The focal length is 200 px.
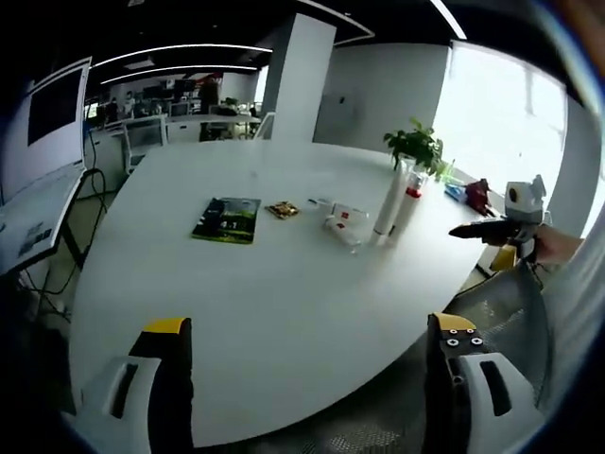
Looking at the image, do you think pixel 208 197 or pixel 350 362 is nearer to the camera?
pixel 350 362

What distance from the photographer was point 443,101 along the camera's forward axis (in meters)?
1.74

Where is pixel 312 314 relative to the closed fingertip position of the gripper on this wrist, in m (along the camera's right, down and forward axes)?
(0.010, 0.065, 0.123)

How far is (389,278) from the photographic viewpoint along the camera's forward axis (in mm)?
328

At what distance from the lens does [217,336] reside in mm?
193

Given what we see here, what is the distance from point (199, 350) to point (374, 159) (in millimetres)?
1341

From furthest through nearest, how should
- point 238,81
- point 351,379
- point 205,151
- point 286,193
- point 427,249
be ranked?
point 238,81 → point 205,151 → point 286,193 → point 427,249 → point 351,379

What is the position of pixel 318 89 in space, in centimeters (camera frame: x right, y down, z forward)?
(17.9, -213.0, 257.5)

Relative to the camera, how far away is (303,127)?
9.500ft

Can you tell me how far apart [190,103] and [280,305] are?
175.80 inches

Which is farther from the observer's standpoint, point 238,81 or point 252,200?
point 238,81

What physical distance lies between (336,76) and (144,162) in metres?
3.75

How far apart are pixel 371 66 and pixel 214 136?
3.19 m

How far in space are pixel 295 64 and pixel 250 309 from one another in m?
3.09

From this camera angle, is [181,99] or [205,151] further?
[181,99]

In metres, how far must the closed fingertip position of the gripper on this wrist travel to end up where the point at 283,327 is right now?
0.13

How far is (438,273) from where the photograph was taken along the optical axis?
0.36m

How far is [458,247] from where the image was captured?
0.47 meters

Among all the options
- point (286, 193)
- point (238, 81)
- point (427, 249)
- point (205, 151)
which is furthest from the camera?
point (238, 81)

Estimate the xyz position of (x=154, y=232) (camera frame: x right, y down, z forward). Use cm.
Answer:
(-29.4, 1.0, 30.6)

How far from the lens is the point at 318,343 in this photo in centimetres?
21.2

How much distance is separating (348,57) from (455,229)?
3.98 metres

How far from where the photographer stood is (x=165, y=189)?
44.4cm

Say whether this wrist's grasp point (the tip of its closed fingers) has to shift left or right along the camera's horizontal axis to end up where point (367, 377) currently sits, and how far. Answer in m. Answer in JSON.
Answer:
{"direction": "right", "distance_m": 0.074}

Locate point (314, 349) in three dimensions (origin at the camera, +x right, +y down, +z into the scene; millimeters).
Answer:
(9, 145, 205)

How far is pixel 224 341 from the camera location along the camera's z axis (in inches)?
7.45

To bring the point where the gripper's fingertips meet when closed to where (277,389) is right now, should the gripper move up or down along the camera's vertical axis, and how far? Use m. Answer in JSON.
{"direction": "down", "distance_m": 0.118}
